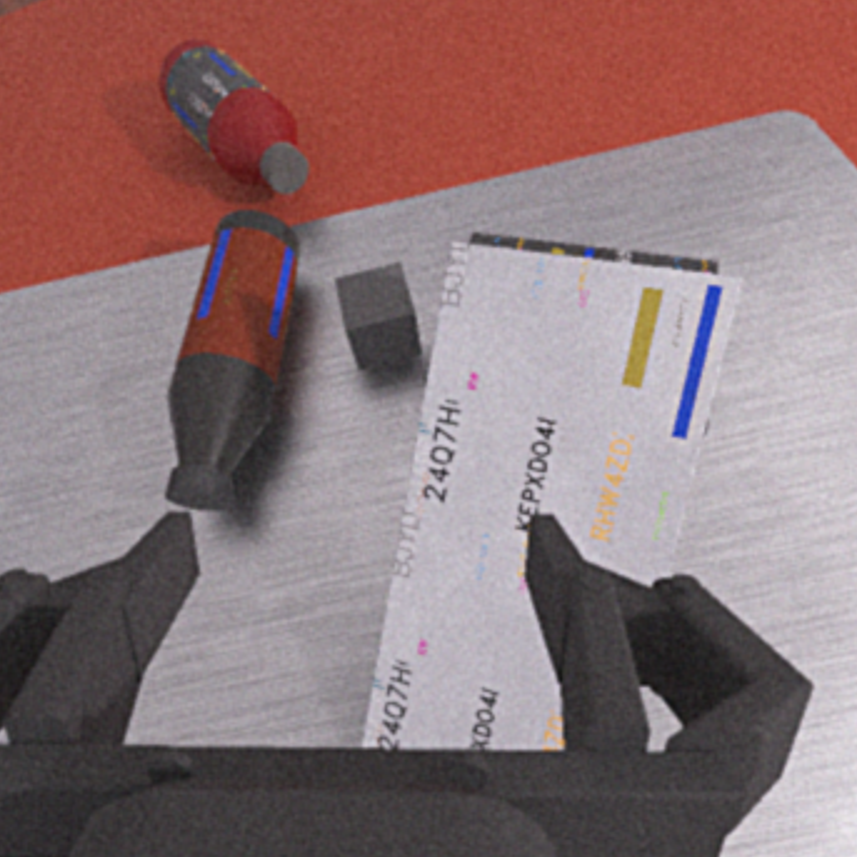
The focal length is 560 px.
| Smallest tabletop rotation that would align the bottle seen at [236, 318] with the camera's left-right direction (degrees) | 88 |
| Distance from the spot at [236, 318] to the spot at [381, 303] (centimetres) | 8 |
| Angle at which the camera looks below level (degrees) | 62 |
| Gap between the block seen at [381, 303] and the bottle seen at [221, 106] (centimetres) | 11 |
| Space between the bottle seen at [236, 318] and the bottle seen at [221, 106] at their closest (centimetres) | 5 |
